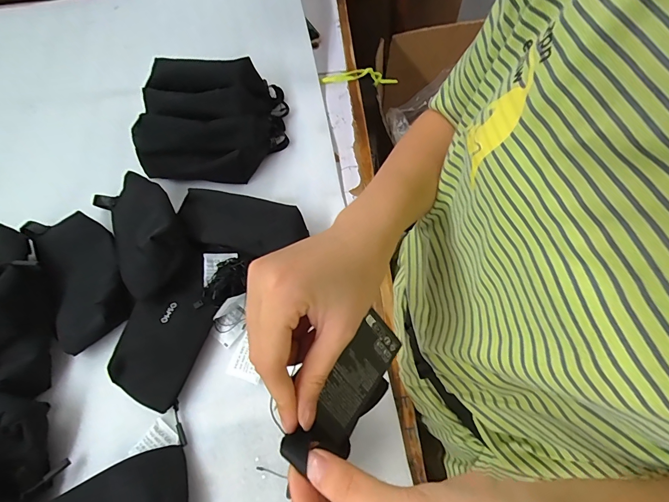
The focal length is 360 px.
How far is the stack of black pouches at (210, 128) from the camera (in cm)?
54.4
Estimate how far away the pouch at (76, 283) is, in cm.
45.5
